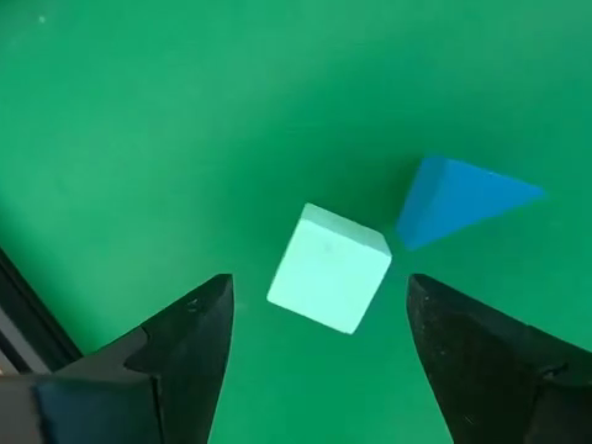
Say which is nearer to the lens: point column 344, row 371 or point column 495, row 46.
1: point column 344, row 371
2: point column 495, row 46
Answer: 2: point column 495, row 46
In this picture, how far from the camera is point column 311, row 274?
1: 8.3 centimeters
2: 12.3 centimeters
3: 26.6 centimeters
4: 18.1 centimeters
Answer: 2: 12.3 centimeters
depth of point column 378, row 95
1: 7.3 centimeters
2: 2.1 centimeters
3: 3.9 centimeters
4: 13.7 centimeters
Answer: 4: 13.7 centimeters
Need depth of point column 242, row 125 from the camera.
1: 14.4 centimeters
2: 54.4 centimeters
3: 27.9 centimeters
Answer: 1: 14.4 centimeters
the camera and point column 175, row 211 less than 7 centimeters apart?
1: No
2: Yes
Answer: 1: No
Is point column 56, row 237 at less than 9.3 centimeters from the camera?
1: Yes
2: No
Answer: 2: No
